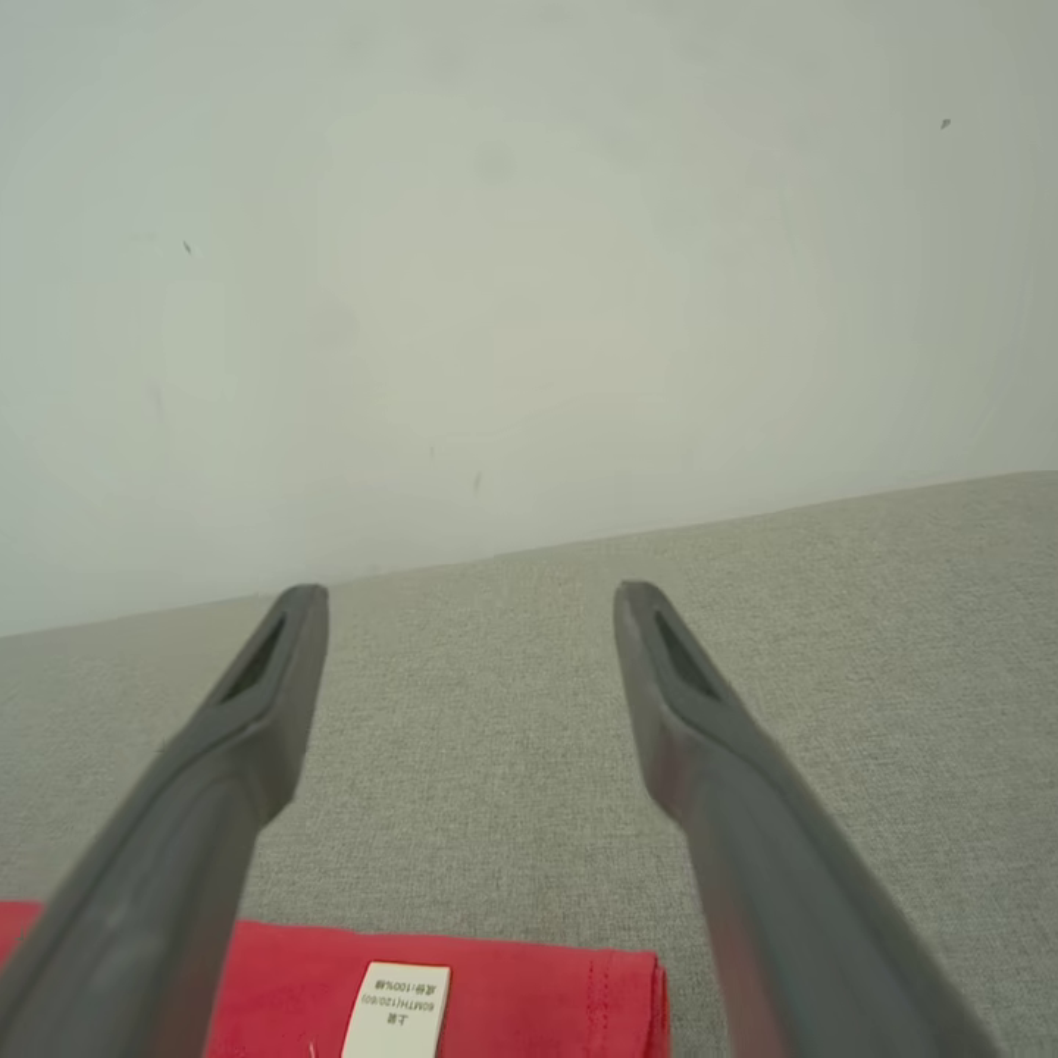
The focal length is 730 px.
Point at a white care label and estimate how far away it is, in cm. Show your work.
Location: (406, 989)
Edges: (355, 1009), (441, 1016)
Span in pixels = √((441 - 355)² + (1016 - 1009)²) = 86 px
Actual span ≈ 2.5 cm
Distance from the camera = focal length × actual span / span in pixels = 730 × 2.5 / 86 = 21.2 cm
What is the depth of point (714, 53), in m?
0.475
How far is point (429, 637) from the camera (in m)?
0.392
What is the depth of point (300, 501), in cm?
65.4
